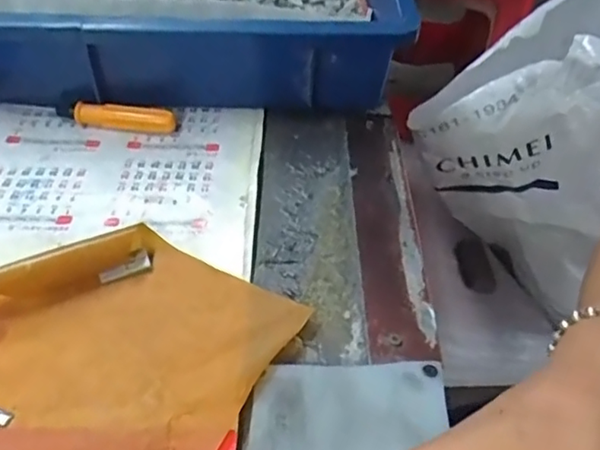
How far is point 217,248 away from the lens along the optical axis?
0.35 metres

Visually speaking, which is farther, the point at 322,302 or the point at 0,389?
the point at 322,302

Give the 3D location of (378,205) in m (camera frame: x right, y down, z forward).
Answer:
(0.049, -0.012, 0.384)

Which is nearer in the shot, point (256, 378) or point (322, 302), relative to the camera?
point (256, 378)

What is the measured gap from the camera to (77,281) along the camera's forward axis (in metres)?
0.33

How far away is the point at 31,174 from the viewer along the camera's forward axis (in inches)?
15.60

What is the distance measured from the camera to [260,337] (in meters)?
0.31

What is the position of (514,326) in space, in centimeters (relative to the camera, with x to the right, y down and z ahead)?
(37.3, 17.6, 105.6)

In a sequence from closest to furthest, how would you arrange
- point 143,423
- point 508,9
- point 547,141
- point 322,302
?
1. point 143,423
2. point 322,302
3. point 547,141
4. point 508,9

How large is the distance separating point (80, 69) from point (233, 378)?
23.6cm

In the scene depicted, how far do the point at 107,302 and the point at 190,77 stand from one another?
0.595 feet

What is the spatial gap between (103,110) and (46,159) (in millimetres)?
51

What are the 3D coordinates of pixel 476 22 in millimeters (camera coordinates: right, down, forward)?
(358, -412, 1234)

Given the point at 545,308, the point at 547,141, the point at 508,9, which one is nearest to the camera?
the point at 547,141

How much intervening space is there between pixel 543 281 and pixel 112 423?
0.89 m

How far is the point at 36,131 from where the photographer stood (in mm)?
425

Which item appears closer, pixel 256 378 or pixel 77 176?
pixel 256 378

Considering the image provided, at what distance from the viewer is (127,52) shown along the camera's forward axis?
1.329 ft

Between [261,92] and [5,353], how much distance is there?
0.24m

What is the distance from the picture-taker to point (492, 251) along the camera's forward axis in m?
1.18

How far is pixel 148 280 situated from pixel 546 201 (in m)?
0.64

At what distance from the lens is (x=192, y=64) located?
1.384 feet

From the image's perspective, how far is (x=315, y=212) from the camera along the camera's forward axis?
382mm
